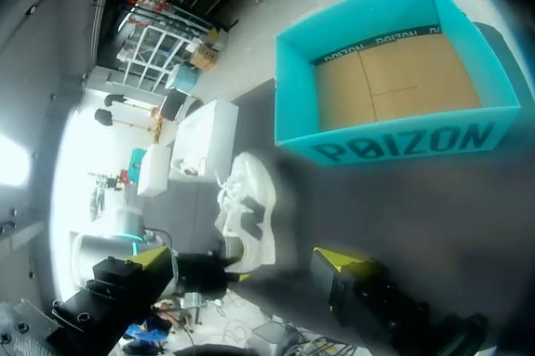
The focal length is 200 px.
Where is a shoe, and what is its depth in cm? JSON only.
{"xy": [247, 198], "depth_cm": 43.7}
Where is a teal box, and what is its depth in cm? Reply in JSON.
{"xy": [340, 28], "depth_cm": 29.6}
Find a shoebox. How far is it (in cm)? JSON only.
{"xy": [387, 74], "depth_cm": 29.0}
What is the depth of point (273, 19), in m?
1.921
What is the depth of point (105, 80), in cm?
362.0
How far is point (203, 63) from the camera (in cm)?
291.1
